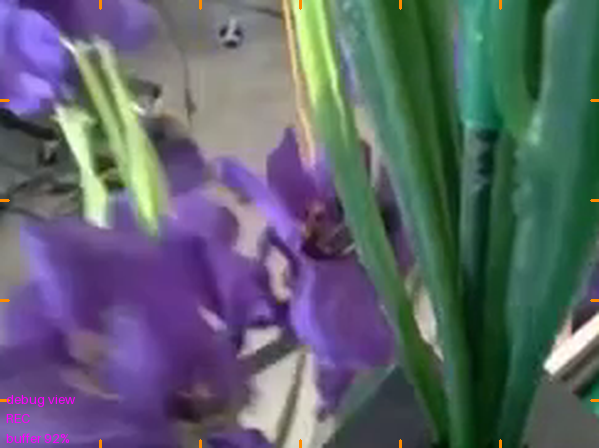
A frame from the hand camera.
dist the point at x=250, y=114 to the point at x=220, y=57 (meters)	0.8
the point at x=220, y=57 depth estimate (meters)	4.0
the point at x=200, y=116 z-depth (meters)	3.4
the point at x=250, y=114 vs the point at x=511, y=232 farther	point at x=250, y=114
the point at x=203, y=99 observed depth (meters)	3.5
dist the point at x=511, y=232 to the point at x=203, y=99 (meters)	3.5
